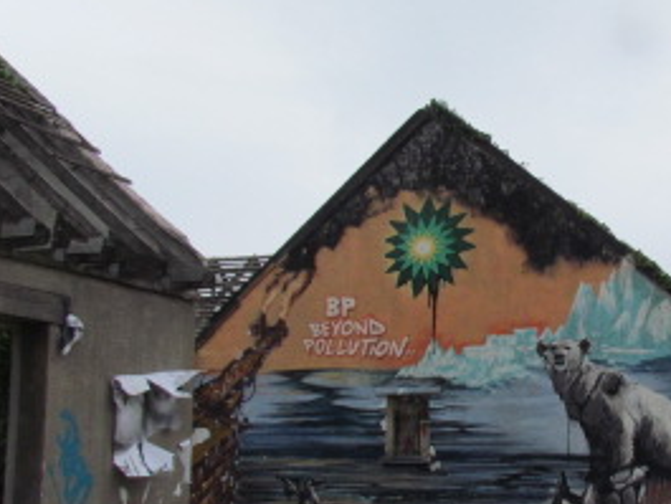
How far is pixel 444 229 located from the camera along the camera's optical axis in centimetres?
1634

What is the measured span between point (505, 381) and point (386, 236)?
2.90 meters

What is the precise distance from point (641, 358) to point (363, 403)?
4229 mm

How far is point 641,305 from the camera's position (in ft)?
48.5

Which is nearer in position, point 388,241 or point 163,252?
point 163,252

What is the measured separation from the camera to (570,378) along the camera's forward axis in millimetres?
15024

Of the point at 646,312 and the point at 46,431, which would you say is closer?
the point at 46,431

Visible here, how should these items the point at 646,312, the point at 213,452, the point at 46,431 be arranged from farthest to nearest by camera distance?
the point at 213,452, the point at 646,312, the point at 46,431

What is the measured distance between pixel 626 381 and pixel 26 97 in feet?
28.4

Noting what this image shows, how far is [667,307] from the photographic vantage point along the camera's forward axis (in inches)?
575

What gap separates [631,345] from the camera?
48.3ft

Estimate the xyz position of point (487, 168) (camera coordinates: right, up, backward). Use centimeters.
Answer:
(218, 120, -1613)

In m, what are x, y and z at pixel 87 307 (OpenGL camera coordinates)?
(-1.65, -0.39, -7.98)

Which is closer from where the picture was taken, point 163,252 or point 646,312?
point 163,252

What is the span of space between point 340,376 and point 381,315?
1.10m

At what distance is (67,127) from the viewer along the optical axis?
380 inches

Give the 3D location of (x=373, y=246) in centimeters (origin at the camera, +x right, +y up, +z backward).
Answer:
(58, 7, -1692)

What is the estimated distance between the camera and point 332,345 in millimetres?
16899

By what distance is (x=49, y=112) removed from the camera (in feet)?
31.3

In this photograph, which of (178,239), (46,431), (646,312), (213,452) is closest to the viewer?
(46,431)

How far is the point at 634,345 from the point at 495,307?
6.91 feet

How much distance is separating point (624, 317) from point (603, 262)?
837 mm

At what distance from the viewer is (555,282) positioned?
15385mm
